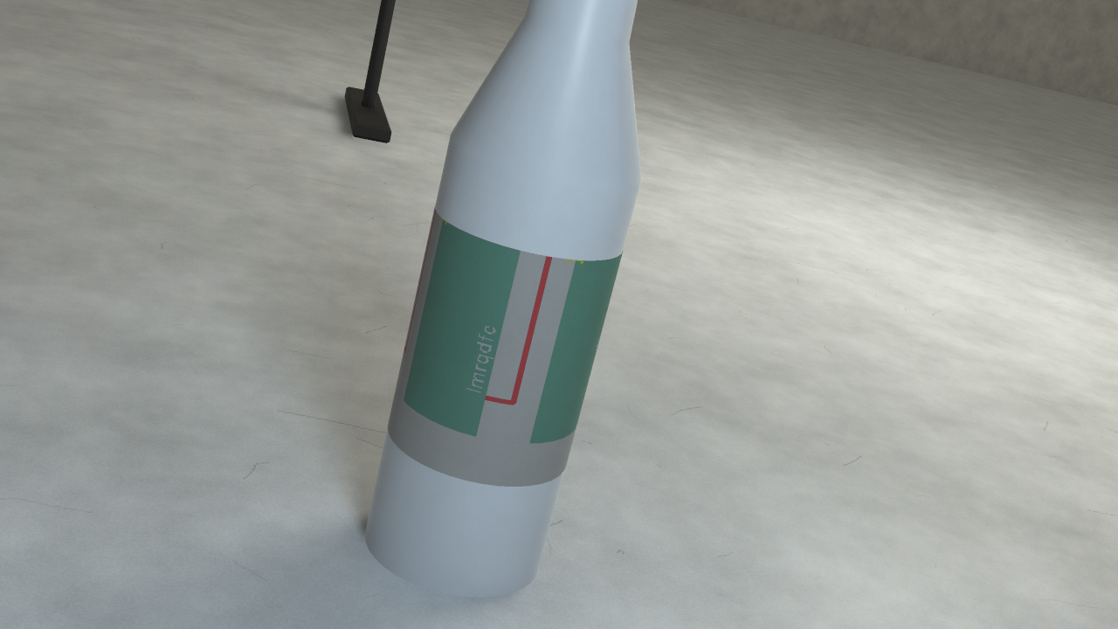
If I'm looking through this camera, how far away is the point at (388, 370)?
Approximately 56.5 cm
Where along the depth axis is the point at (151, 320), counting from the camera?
Approximately 55.5 cm
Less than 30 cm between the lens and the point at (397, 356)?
Nope
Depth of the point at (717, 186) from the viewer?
Approximately 118.6 cm
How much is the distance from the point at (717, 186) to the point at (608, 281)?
Approximately 81.8 cm
